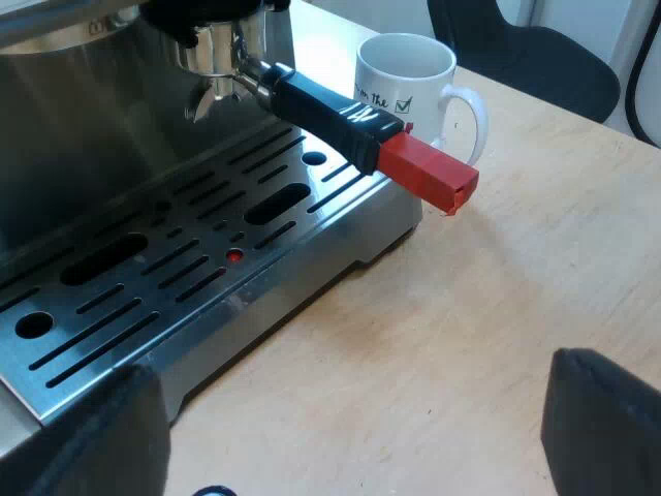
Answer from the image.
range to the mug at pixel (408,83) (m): 0.482
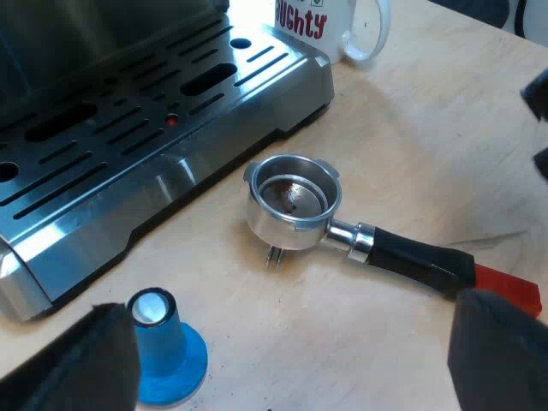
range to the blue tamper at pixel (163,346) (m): 0.268
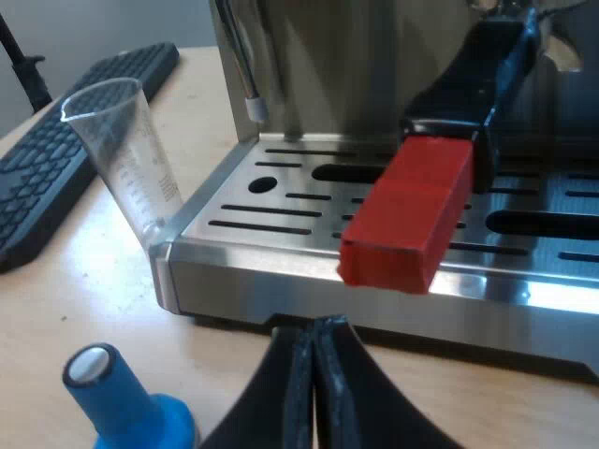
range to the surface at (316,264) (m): 0.291
